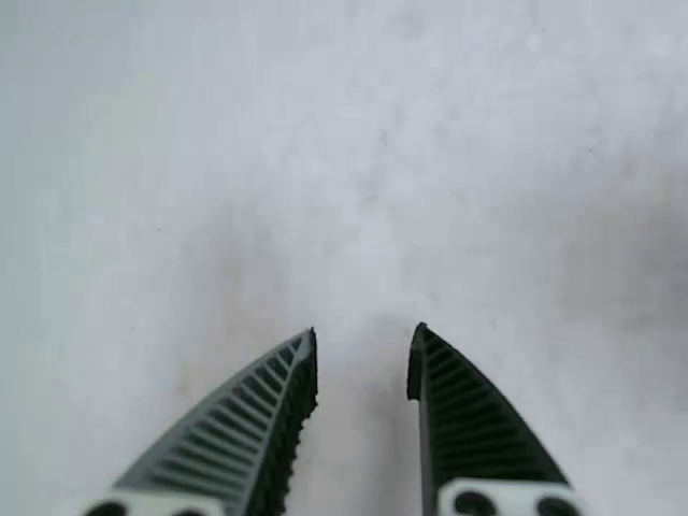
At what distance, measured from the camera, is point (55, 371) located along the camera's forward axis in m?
0.189

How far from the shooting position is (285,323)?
155mm

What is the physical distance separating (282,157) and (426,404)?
0.104 meters

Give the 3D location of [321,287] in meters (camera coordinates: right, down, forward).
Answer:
(-0.007, 0.009, 0.153)

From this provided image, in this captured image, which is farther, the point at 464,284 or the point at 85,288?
the point at 85,288

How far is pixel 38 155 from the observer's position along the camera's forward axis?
0.739 feet

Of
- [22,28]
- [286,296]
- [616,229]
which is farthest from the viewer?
[22,28]

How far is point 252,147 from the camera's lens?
0.580 feet

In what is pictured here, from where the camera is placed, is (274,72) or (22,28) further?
(22,28)

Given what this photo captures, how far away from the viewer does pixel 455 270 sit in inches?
5.40

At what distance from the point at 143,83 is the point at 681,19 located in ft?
0.633

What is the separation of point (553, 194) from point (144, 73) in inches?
6.83

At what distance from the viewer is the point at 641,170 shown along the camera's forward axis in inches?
4.90

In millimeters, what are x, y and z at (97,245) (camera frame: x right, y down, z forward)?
(-99, -5, 196)

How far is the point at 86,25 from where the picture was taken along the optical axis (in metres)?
0.234

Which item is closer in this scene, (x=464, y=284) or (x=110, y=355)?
(x=464, y=284)

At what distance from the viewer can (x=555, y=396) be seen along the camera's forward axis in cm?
12.0

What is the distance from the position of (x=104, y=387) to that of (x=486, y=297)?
13.9cm

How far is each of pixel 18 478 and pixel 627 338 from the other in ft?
0.698

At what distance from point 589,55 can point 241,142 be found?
0.116 metres

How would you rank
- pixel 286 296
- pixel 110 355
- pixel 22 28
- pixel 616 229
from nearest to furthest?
pixel 616 229 → pixel 286 296 → pixel 110 355 → pixel 22 28

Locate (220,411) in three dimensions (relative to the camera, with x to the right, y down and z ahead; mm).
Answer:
(-24, 30, 95)

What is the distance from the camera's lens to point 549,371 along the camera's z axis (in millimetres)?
122
